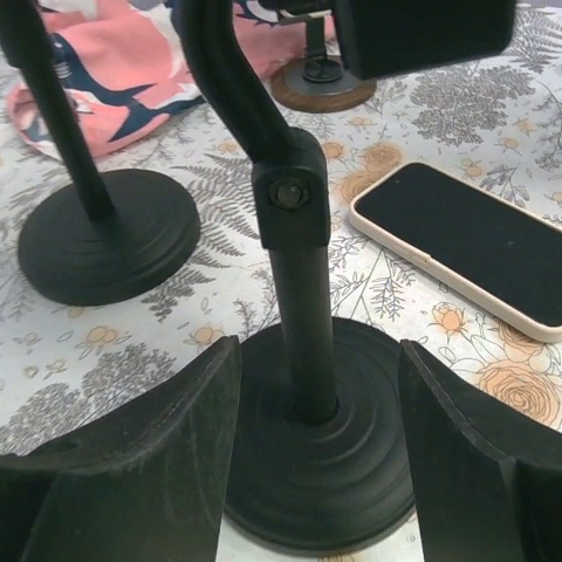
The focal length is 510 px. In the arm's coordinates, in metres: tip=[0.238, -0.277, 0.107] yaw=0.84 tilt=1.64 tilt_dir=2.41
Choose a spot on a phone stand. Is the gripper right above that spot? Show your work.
Phone stand: pixel (317, 485)
Where the gripper would land: (330, 465)
Gap right in the picture ≈ -0.005 m
Gap up in the picture ≈ -0.007 m
Picture right, in the arm's axes = (cos(yaw), sin(yaw)) = (cos(0.84), sin(0.84)) = (0.667, 0.745)
Picture up, in the arm's axes = (-sin(yaw), cos(yaw)) = (-0.745, 0.667)
Move = gap right × picture right + gap up × picture up = -0.005 × (0.667, 0.745) + (-0.007) × (-0.745, 0.667) = (0.002, -0.008) m
New position = tip + move = (0.238, -0.277) + (0.002, -0.008) = (0.240, -0.285) m
Distance to move = √(0.002² + (-0.008)²) = 0.008 m
Lined up (within 0.02 m)? 0.008 < 0.02, so yes
